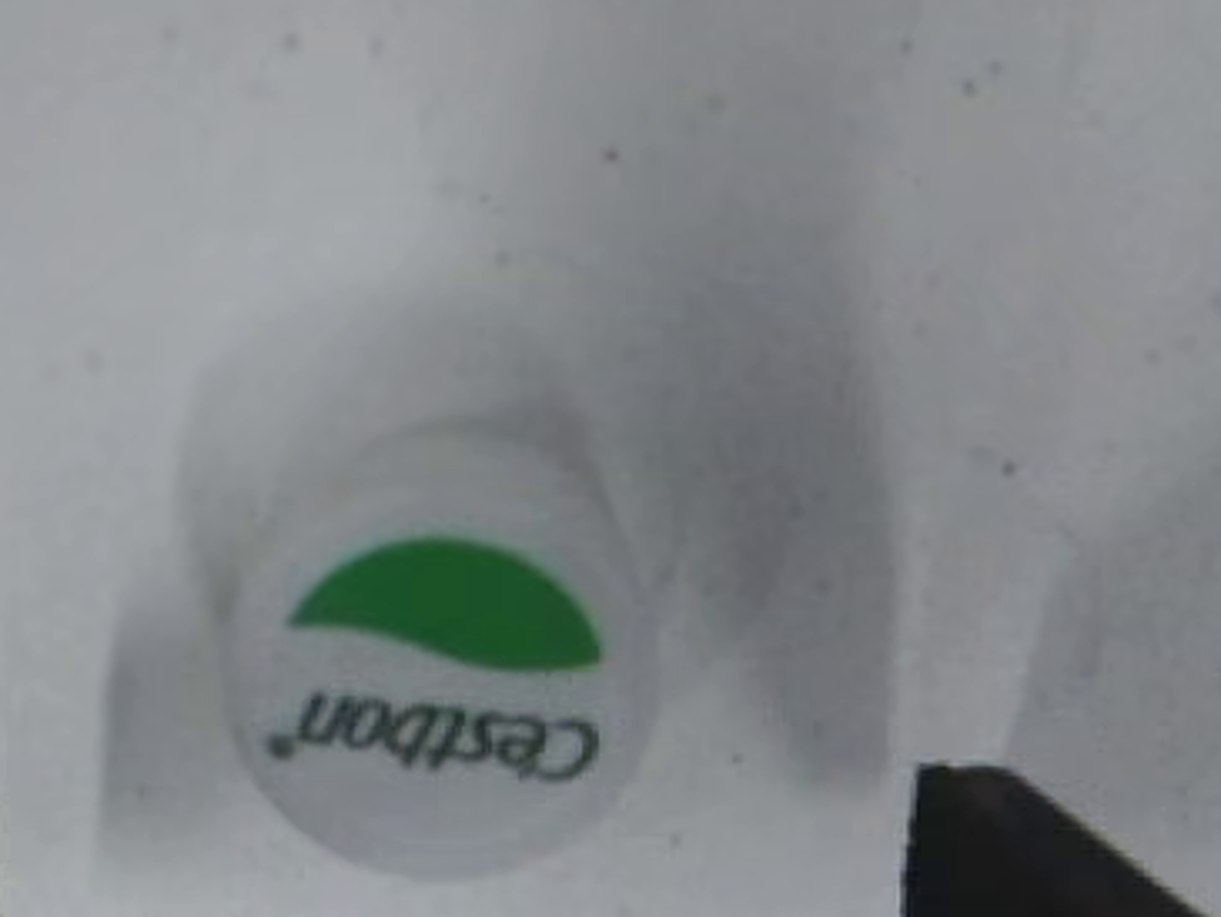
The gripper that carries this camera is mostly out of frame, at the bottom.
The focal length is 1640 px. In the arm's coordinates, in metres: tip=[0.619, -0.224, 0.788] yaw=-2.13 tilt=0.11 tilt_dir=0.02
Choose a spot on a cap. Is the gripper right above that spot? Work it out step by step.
Cap: pixel (436, 697)
Where the gripper would land: (460, 857)
Offset right in the picture: about -0.001 m
Offset up in the picture: about 0.018 m
Picture right, in the arm's axes = (cos(yaw), sin(yaw)) = (cos(-2.13), sin(-2.13)) = (-0.531, -0.848)
Picture up, in the arm's axes = (-sin(yaw), cos(yaw)) = (0.848, -0.531)
Move = offset right * picture right + offset up * picture up = -0.001 * (-0.531, -0.848) + 0.018 * (0.848, -0.531) = (0.016, -0.009) m
Target = tip + move = (0.619, -0.224) + (0.016, -0.009) = (0.635, -0.233) m
Length of the move = sqrt(0.016^2 + (-0.009)^2) = 0.018 m
Lined up (within 0.02 m)? 0.018 < 0.02, so yes
